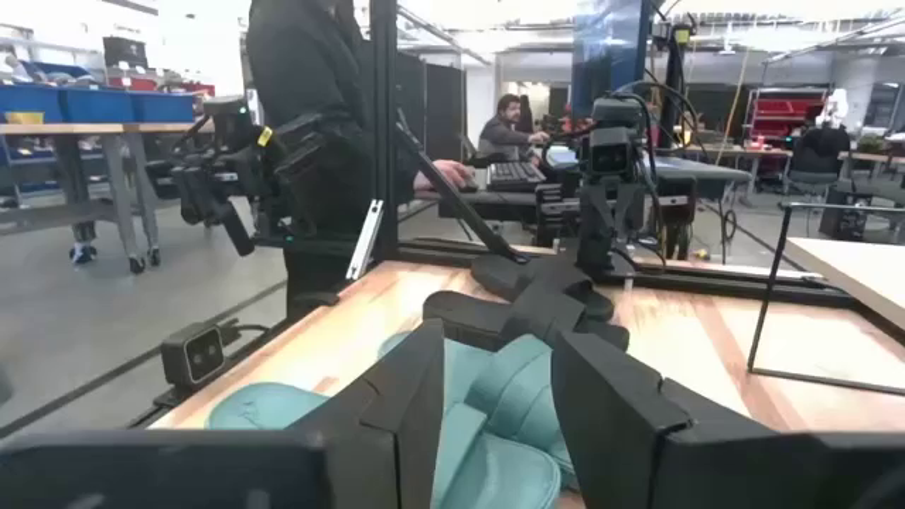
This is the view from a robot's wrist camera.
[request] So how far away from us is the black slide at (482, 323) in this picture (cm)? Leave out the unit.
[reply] 52.5
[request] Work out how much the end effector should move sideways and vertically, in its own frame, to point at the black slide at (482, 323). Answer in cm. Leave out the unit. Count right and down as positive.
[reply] (2.1, 20.0)
